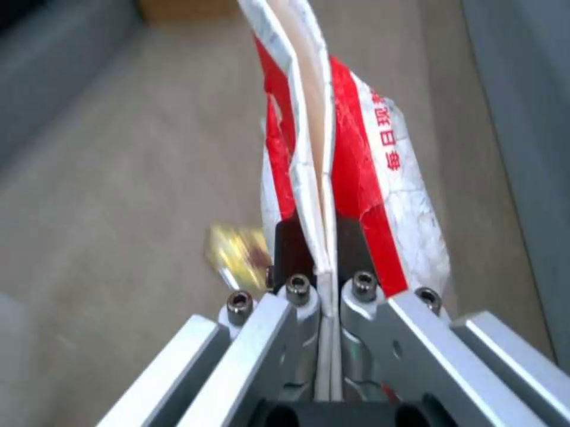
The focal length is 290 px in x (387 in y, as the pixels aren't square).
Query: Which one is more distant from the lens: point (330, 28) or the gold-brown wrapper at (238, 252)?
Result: Point (330, 28) is more distant.
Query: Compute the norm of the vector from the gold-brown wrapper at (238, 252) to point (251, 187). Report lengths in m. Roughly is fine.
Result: Looks like 0.14 metres.
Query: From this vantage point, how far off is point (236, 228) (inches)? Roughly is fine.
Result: Approximately 23 inches.
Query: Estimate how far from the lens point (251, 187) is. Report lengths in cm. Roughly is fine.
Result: Its depth is about 63 centimetres.
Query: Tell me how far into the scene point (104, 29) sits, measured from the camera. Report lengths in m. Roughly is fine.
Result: Depth: 1.03 metres.
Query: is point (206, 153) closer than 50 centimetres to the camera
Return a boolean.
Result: False
